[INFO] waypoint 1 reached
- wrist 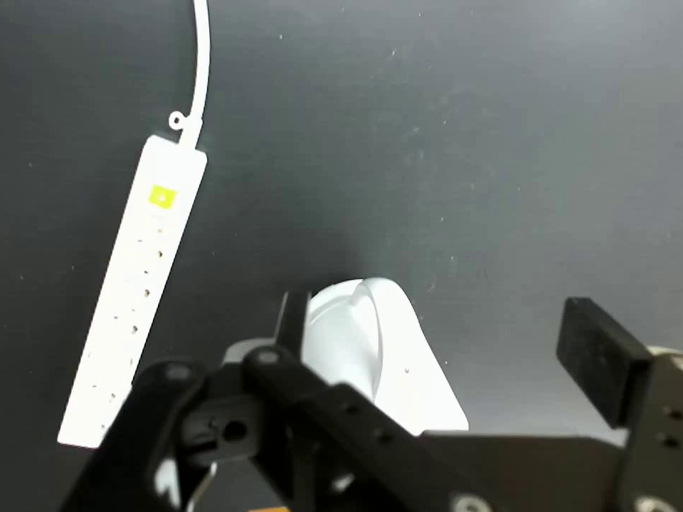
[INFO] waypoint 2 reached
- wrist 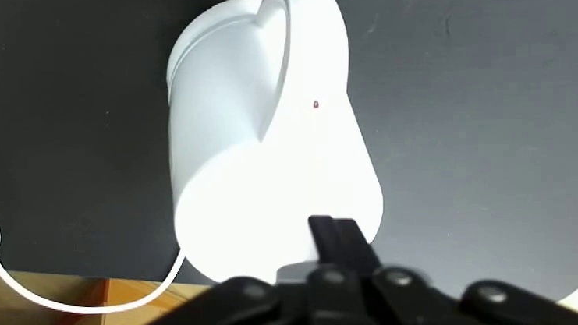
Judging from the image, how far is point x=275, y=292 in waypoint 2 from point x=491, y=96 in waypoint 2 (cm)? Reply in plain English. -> Around 45.0 centimetres.
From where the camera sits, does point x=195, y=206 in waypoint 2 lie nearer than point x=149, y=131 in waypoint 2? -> Yes
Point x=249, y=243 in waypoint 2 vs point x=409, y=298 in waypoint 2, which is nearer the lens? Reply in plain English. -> Point x=409, y=298 in waypoint 2, by the look of it.
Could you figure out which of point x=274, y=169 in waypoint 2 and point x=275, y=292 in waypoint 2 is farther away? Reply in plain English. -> Point x=274, y=169 in waypoint 2 is the more distant one.
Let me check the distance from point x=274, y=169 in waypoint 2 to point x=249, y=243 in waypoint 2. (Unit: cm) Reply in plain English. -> Just about 5.0 centimetres.
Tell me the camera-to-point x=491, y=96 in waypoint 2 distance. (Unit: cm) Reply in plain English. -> Roughly 52.6 centimetres.
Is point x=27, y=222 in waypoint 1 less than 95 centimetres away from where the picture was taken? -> Yes
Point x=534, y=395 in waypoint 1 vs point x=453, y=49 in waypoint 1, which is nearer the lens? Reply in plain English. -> Point x=453, y=49 in waypoint 1 is nearer.
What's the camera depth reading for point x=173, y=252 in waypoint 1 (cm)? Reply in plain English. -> 48.1 centimetres, roughly.
